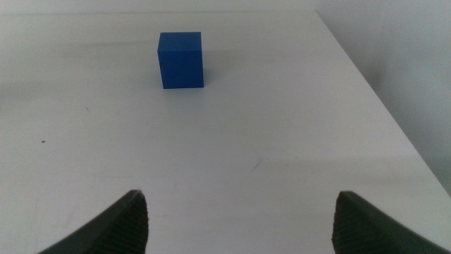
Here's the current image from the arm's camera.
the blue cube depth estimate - 15 in
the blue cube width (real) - 2 in
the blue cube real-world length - 3 in
